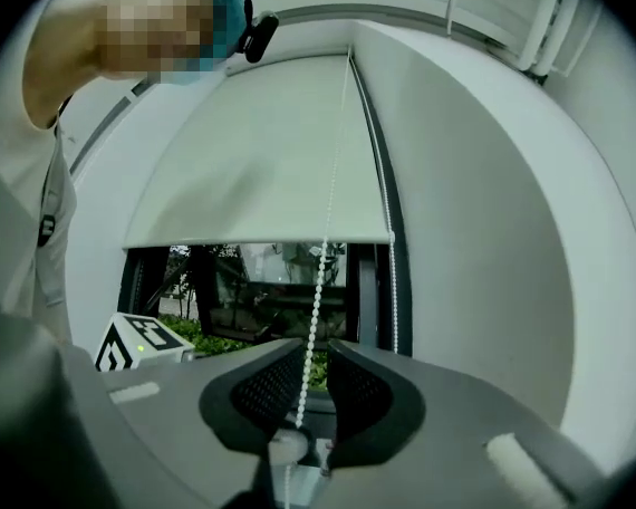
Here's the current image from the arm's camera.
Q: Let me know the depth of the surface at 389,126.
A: The surface at 389,126 lies at roughly 31.4 cm from the camera.
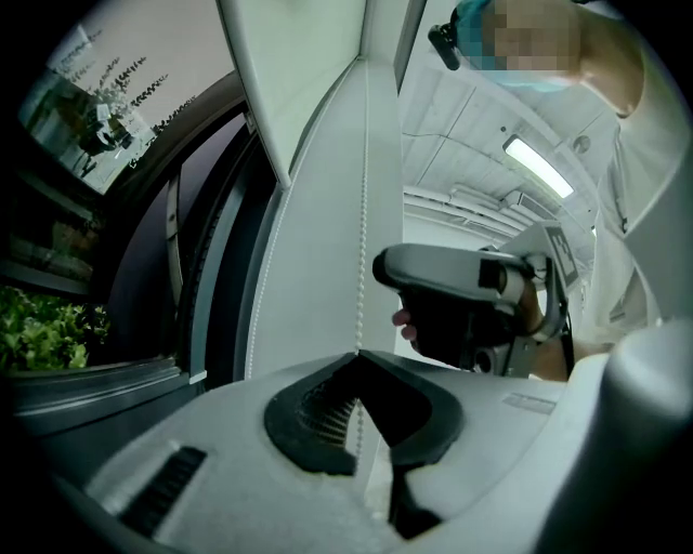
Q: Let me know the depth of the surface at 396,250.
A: The surface at 396,250 lies at roughly 10.8 cm from the camera.
